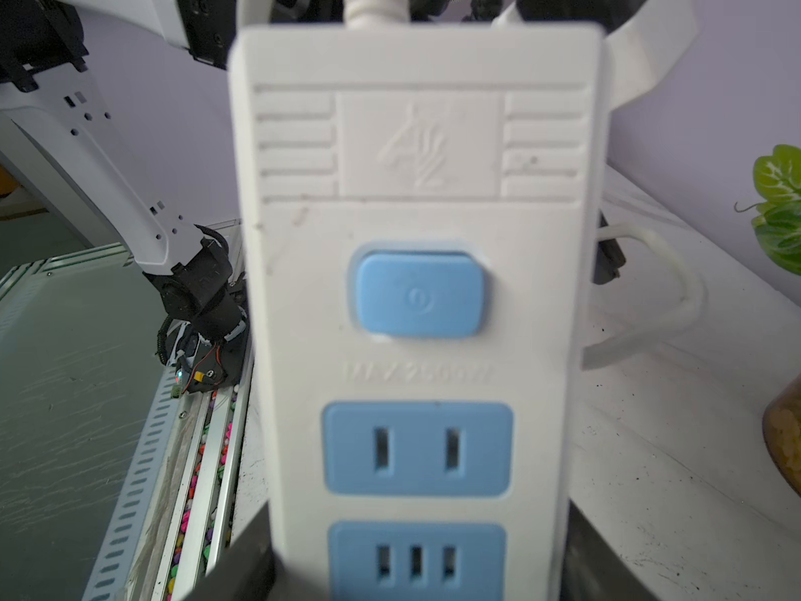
Operator: Before I go further, how long is the blue button? [centimeters] Roughly is fine. Return JSON.
Robot: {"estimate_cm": 2}
Operator: How far off is the power strip at (420, 143) from the blue button at (420, 293)? [centimeters] Roughly is fine. Return JSON.
Robot: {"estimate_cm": 2}
